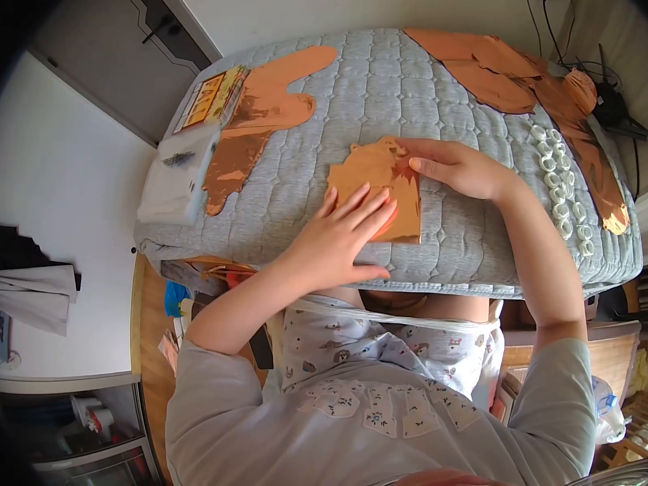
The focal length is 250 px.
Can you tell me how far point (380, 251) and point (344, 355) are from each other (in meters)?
0.275

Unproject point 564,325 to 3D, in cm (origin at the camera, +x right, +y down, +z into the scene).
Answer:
(33.1, 11.3, 20.7)

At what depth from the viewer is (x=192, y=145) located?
46.7 cm

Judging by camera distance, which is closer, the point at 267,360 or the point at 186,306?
the point at 267,360

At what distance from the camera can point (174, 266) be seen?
62.4 centimetres

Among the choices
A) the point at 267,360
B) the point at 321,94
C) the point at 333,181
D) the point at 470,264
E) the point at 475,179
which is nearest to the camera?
the point at 475,179

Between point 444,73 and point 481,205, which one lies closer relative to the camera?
point 481,205

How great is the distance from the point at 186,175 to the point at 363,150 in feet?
1.148

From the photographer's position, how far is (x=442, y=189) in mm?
323

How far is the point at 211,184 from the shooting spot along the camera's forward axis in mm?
428

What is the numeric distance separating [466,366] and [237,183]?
0.578 m

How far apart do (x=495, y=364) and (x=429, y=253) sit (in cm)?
44.8

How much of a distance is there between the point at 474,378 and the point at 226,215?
611 mm

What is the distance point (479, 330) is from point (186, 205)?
656mm

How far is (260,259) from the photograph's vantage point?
0.400 metres

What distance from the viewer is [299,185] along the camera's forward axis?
381 mm

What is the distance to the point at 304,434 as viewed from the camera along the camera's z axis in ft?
0.664

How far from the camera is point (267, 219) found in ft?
1.256

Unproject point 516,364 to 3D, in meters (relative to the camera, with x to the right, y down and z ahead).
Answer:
(0.545, 0.348, 0.490)

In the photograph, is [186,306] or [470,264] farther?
[186,306]

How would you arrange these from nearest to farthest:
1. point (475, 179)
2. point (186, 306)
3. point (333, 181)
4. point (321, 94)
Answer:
point (475, 179), point (333, 181), point (321, 94), point (186, 306)

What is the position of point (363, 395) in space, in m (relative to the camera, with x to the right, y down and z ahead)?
(0.051, 0.215, 0.301)

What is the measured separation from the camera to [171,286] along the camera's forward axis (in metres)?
1.117
